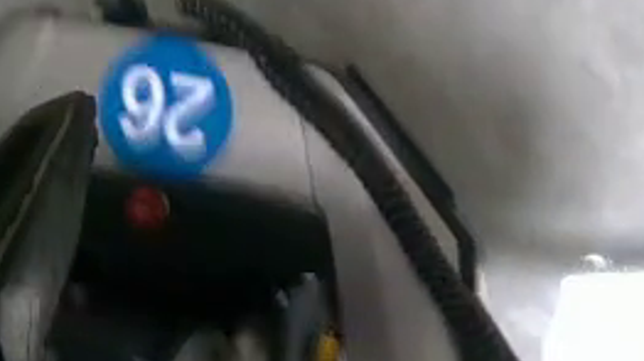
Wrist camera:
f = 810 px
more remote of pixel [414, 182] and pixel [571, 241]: pixel [571, 241]
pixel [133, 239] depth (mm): 550
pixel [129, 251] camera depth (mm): 552
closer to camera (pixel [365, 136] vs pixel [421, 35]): pixel [365, 136]
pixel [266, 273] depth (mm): 534
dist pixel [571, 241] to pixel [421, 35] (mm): 239
